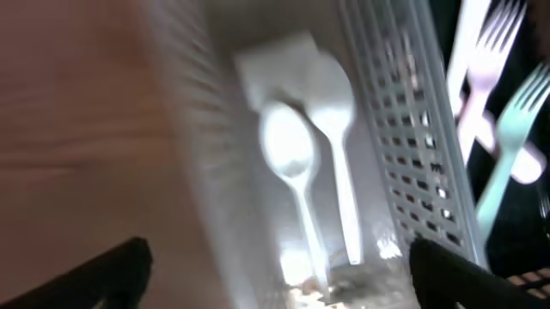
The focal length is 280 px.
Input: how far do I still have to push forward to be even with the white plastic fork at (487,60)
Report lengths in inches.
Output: 6 inches
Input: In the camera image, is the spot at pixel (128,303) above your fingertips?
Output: no
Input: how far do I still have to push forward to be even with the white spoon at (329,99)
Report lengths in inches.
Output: 6 inches
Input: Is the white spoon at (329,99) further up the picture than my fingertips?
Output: yes
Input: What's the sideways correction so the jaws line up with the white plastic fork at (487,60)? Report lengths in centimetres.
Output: right by 16 centimetres
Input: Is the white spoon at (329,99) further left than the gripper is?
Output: no
